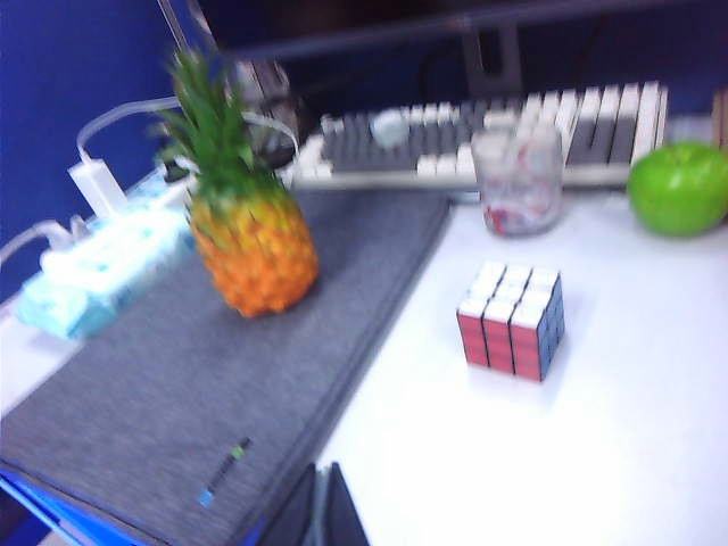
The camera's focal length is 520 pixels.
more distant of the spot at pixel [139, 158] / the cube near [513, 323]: The spot at pixel [139, 158].
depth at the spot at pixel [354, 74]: 71.1 cm.
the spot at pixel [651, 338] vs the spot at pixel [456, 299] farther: The spot at pixel [456, 299].
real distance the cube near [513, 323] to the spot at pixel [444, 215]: 22.5 cm.
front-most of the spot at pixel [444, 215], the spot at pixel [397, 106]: The spot at pixel [444, 215].
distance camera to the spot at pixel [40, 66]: 68.2 cm.
